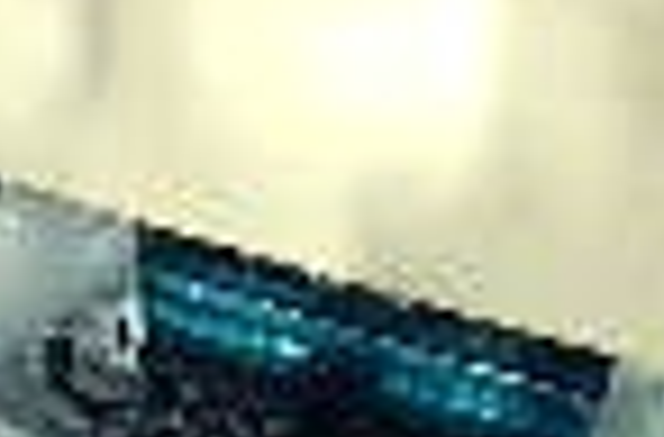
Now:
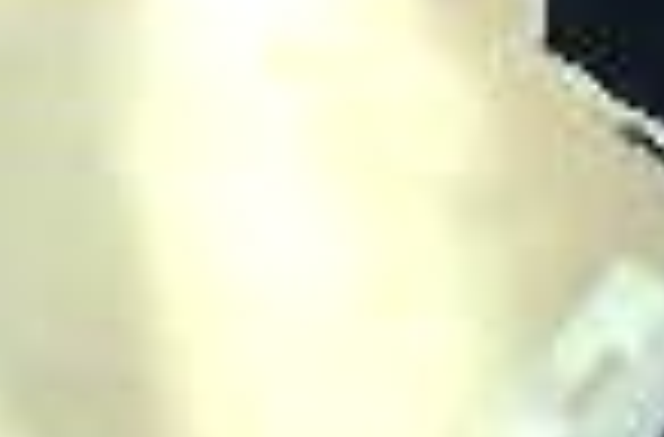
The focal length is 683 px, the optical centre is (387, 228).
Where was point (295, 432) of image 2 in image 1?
[510, 178]
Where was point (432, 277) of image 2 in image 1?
[563, 92]
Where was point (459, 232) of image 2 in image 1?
[571, 74]
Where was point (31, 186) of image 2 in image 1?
[412, 81]
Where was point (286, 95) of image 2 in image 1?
[517, 35]
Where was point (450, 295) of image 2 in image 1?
[569, 98]
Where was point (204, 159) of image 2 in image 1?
[487, 60]
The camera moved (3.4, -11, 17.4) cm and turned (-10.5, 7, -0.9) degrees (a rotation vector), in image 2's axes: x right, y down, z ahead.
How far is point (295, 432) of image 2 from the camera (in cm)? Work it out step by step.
Same point in image 1: (510, 178)
Lens distortion: small
Without the rotation = (510, 178) rotated by (10.5, -7, 0.9) degrees = (429, 52)
Shift in y = 52 - 432 = -380 px
Pixels from centre = 52 - 228 = -176 px
Depth = (focal length * move down - pixels from centre * move ahead) / shift = (683 * (-11) - (-176) * 17.4) / (-380) = (-7513 - (-3062.4)) / (-380) = -4450.6 / (-380) = 11.7 cm
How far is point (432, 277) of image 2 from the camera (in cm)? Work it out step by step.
Same point in image 1: (563, 92)
Lens distortion: small
Without the rotation = (563, 92) rotated by (10.5, -7, 0.9) degrees = (486, -37)
Shift in y = -37 - 277 = -314 px
Pixels from centre = -37 - 228 = -265 px
Depth = (focal length * move down - pixels from centre * move ahead) / shift = (683 * (-11) - (-265) * 17.4) / (-314) = (-7513 - (-4611)) / (-314) = -2902 / (-314) = 9.2 cm
